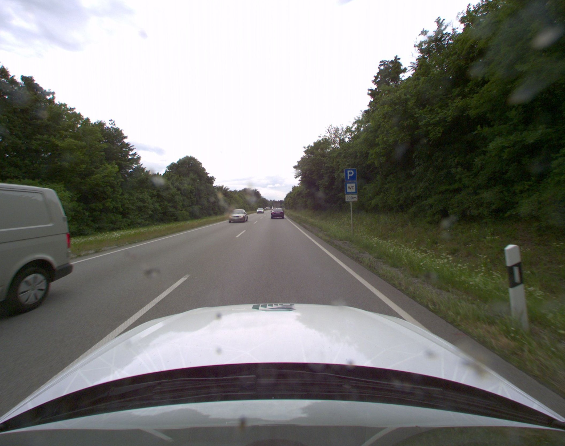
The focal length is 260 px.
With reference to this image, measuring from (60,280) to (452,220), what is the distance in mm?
12059

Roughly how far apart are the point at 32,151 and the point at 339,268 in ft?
84.1

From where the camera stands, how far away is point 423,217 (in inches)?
484

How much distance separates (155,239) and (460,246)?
13.0 metres

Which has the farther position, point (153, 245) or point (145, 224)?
point (145, 224)

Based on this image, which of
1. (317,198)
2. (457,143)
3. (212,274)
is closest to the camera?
(212,274)

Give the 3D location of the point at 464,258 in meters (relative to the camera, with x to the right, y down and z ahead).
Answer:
(5.50, 1.04, 8.27)

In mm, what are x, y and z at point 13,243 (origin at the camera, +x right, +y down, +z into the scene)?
(-3854, 293, 3538)

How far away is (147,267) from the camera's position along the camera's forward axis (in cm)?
677

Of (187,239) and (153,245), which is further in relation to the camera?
(187,239)

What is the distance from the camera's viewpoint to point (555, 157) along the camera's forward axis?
6.39 m

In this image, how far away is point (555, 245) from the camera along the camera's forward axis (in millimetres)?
6447

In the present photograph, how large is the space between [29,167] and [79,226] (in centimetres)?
2198

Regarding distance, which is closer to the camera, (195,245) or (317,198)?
(195,245)

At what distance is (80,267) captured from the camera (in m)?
4.88

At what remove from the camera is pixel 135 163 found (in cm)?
3182

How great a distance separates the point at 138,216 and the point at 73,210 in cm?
2713

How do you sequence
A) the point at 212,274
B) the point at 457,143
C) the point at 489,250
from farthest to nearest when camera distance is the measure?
1. the point at 457,143
2. the point at 489,250
3. the point at 212,274

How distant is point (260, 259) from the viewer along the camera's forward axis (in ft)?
25.1

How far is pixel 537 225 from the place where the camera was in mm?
7476

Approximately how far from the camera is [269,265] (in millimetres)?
6966

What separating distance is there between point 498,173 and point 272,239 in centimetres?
890

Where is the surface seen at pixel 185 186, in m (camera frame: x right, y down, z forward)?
(-17.99, -6.63, 46.26)
